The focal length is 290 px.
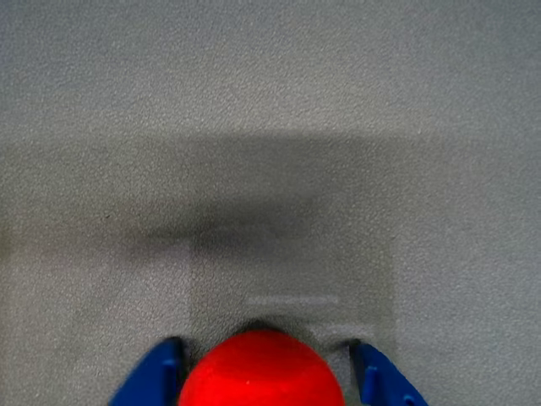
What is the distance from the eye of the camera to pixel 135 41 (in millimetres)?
98

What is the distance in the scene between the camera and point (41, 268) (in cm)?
9.1

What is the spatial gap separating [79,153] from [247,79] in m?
0.059

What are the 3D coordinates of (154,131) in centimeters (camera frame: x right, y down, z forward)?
(-3.7, -2.4, 9.5)

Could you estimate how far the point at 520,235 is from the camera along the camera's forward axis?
0.093m

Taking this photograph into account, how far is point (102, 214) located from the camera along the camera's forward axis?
0.305 ft

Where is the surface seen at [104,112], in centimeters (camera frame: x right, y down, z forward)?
(-5.3, -3.1, 9.6)

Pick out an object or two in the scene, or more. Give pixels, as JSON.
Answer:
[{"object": "red ball", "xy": [260, 372]}]

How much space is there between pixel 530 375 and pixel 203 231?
0.113 meters

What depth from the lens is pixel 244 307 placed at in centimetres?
9.1

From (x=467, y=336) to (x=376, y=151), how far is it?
64 millimetres

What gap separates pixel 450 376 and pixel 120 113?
13.3cm

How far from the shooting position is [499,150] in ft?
0.313

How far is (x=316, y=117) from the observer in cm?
9.6

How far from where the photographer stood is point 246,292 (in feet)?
0.300
